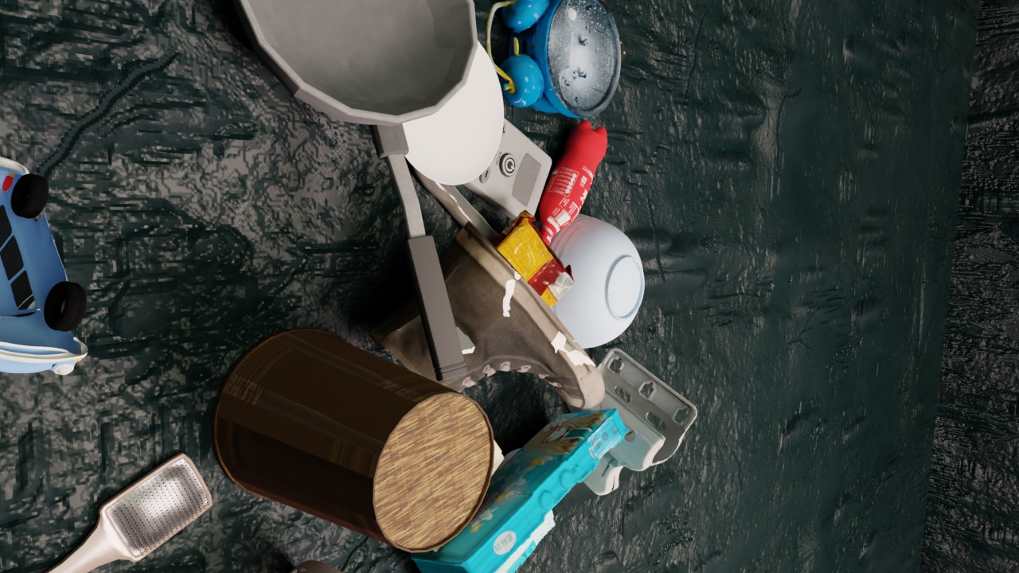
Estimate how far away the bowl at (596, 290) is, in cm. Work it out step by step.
Edges: (585, 214), (586, 349)
Physical span ≈ 14.2 cm
Span in pixels = √((586 - 585)² + (349 - 214)²) = 135 px
Focal length ≈ 730 px
Depth = focal length · physical span / span in pixels = 730 · 14.2 / 135 = 76.8 cm
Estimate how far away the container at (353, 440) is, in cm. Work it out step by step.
Edges: (219, 391), (486, 490)
Physical span ≈ 19.8 cm
Span in pixels = √((486 - 219)² + (490 - 391)²) = 285 px
Depth = focal length · physical span / span in pixels = 730 · 19.8 / 285 = 50.7 cm
